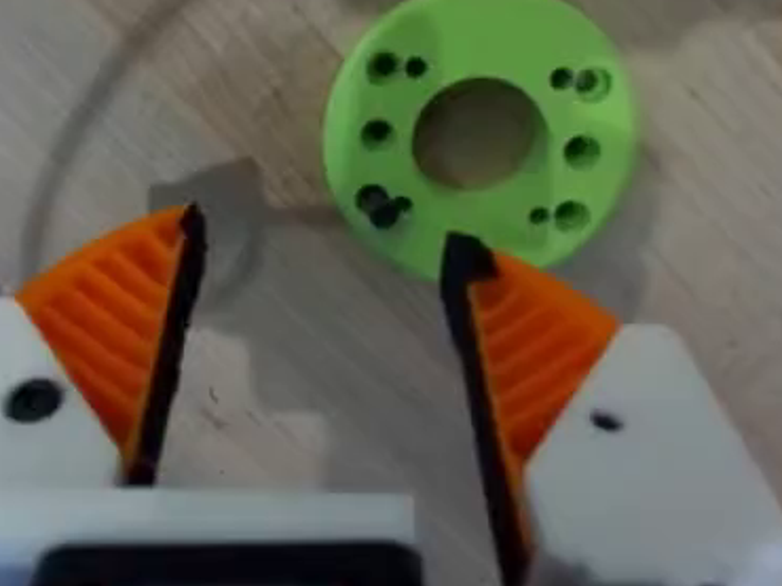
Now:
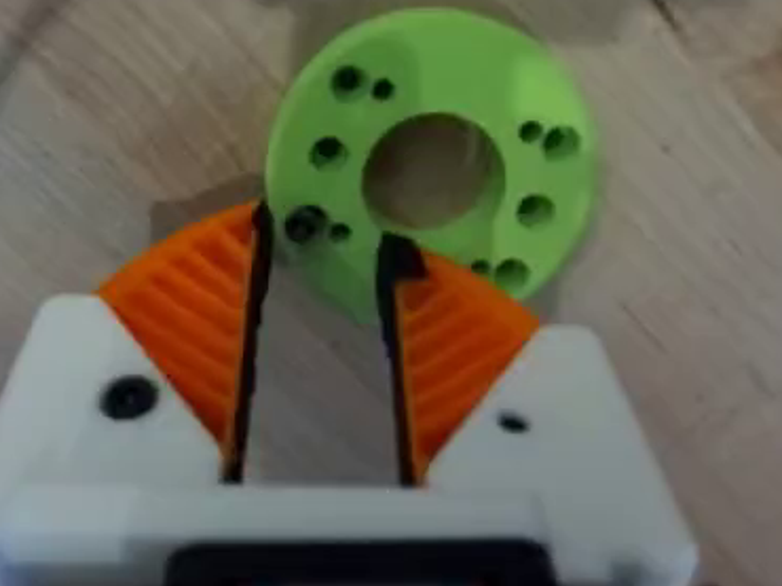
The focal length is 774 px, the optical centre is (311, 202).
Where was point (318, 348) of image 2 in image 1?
[358, 284]
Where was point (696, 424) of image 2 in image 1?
[728, 369]
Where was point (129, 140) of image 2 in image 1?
[186, 85]
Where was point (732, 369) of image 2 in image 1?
[764, 315]
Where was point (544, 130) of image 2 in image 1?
[570, 69]
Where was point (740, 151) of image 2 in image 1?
[770, 96]
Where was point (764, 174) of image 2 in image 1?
out of view
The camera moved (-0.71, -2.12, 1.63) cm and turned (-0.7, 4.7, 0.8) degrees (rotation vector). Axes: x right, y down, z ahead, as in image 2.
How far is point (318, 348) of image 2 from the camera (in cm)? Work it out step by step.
Match in image 1: (358, 284)
Lens distortion: small
Without the rotation = (358, 284) rotated by (0.7, -4.7, -0.8) degrees = (296, 274)
Parallax in y = 274 - 348 = -74 px
Pixels from centre = 274 - 202 = 72 px
Depth = (focal length · move down - pixels from centre · move ahead) / parallax = (774 · (-2.12) - 72 · 1.63) / (-74) = (-1640.88 - 117.36) / (-74) = -1758.24 / (-74) = 23.8 cm
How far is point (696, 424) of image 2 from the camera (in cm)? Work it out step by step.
Match in image 1: (728, 369)
Lens distortion: small
Without the rotation = (728, 369) rotated by (0.7, -4.7, -0.8) degrees = (651, 348)
Parallax in y = 348 - 424 = -76 px
Pixels from centre = 348 - 202 = 146 px
Depth = (focal length · move down - pixels from centre · move ahead) / parallax = (774 · (-2.12) - 146 · 1.63) / (-76) = (-1640.88 - 237.98) / (-76) = -1878.86 / (-76) = 24.7 cm
